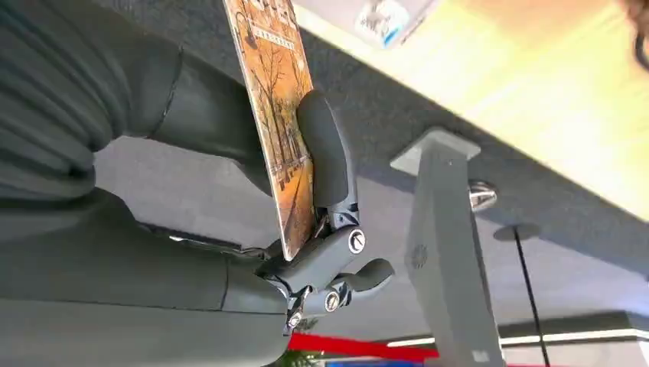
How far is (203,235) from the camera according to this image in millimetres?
1979

